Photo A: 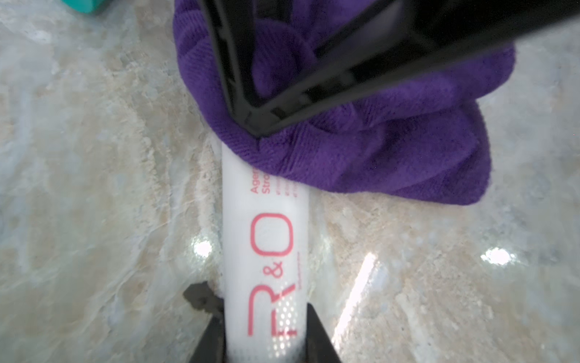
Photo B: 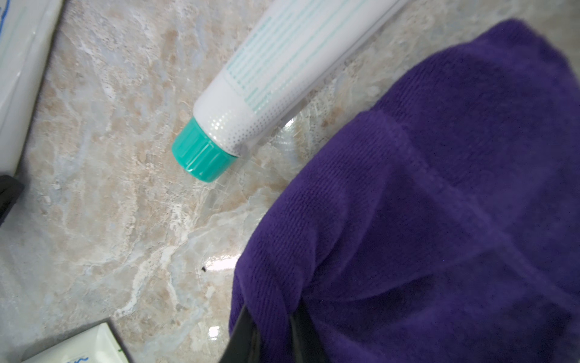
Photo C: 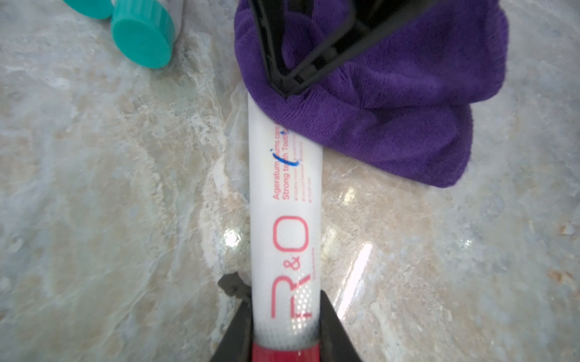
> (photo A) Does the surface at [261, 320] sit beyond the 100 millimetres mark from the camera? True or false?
False
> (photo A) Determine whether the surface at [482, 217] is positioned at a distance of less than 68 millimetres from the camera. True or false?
False
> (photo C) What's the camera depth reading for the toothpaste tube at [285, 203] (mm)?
86
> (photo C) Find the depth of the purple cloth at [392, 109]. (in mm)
111
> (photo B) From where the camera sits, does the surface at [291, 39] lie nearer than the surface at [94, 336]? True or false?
True
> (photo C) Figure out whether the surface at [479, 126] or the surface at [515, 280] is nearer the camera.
surface at [515, 280]
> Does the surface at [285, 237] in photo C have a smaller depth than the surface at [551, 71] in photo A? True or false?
True
